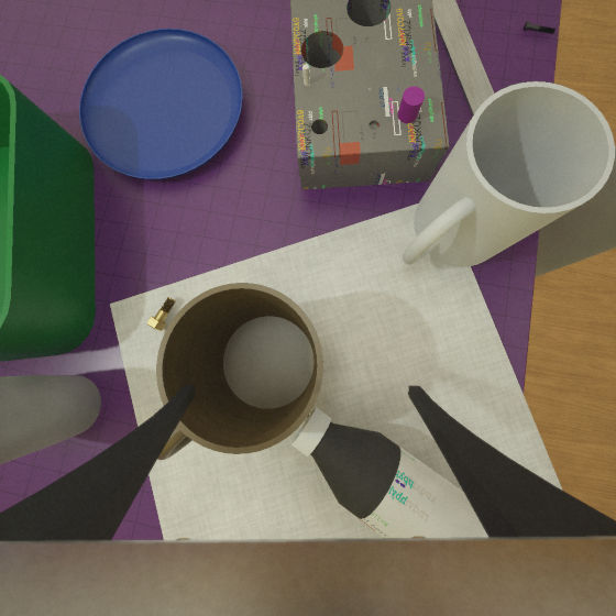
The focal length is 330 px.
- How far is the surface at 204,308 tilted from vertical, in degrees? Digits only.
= 1
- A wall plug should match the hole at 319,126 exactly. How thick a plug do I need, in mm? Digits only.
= 12
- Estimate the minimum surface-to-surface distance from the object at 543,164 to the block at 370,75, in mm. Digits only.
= 8
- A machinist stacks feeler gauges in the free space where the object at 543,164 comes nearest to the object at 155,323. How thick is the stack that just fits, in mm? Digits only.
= 180
